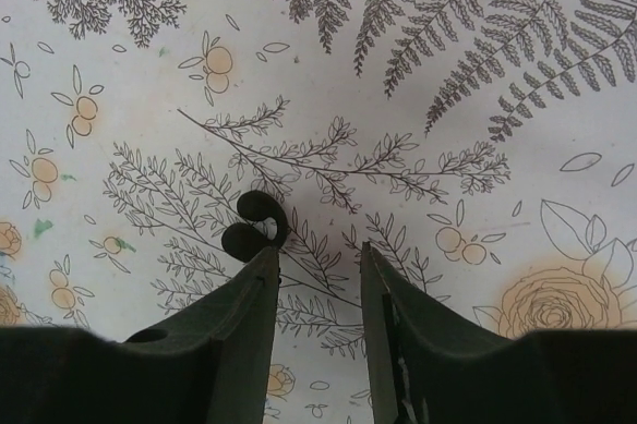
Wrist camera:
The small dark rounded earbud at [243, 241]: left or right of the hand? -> Left.
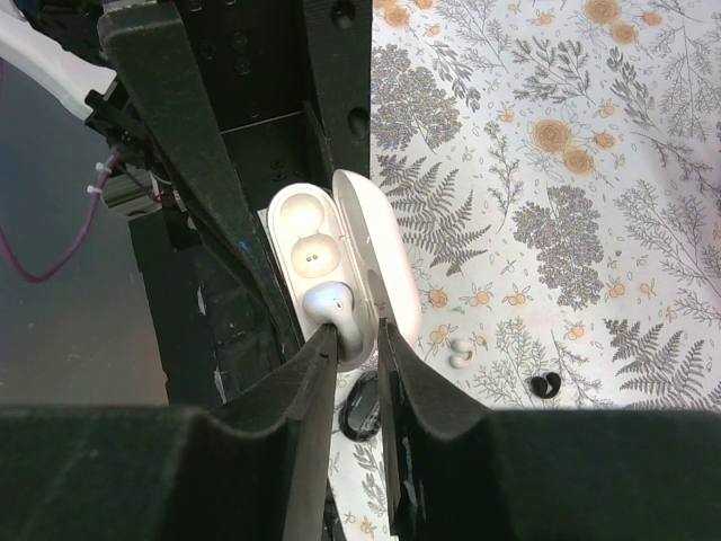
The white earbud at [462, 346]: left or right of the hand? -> Right.
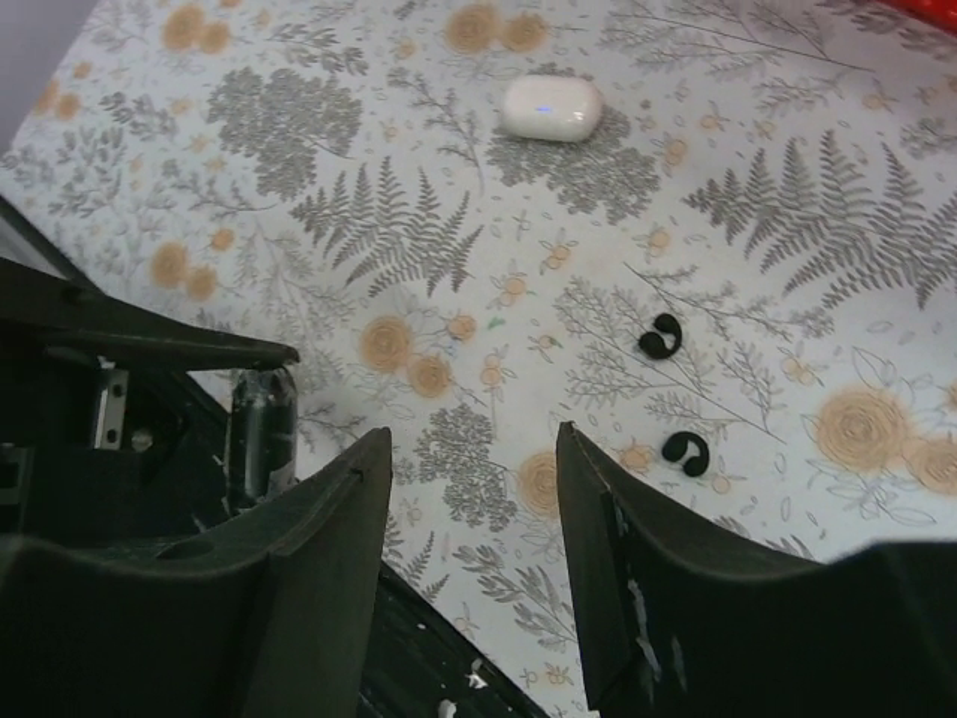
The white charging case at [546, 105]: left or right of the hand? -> Right.
